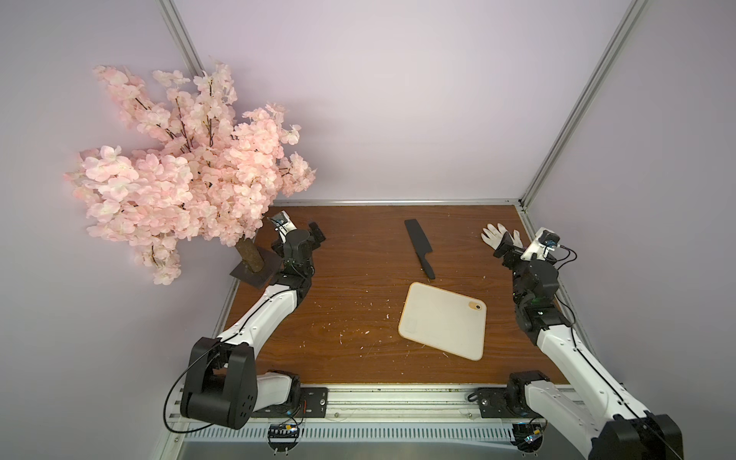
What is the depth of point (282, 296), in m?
0.576
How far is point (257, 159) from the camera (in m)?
0.645
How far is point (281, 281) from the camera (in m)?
0.627
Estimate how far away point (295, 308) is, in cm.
61.6
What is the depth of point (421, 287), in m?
0.967
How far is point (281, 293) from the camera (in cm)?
58.3
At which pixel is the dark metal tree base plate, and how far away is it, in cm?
(242, 272), 102.4 cm
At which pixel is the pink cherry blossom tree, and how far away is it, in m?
(237, 163), 0.652 m
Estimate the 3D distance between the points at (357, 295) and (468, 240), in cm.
49.6
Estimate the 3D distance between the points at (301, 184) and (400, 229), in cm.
49.1
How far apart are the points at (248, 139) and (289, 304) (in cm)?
38.7
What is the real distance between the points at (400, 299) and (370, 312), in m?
0.111
